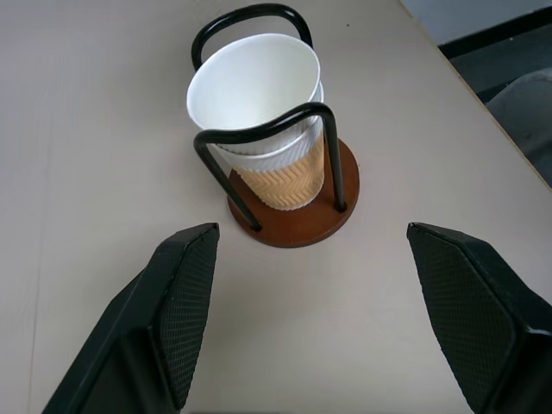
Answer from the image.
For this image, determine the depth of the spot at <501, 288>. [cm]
6.5 cm
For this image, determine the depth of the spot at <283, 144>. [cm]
16.6 cm
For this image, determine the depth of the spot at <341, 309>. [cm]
22.4 cm
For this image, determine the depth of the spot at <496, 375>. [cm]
6.4 cm
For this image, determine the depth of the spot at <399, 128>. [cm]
26.9 cm
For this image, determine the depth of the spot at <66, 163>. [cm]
33.6 cm
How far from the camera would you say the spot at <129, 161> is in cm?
31.6 cm
